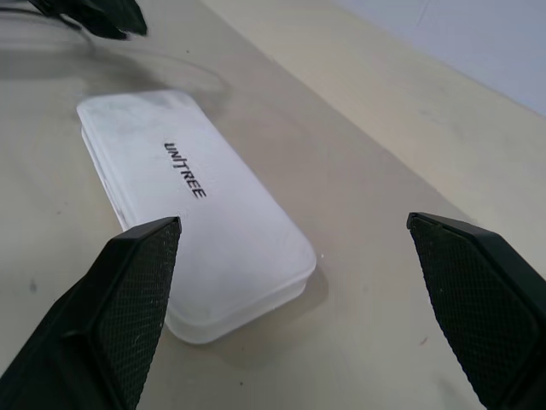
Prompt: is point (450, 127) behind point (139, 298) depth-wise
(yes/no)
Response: Yes

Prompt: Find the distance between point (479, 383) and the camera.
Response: Around 6.9 centimeters.

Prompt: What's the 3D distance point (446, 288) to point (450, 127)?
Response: Around 43.4 centimeters.

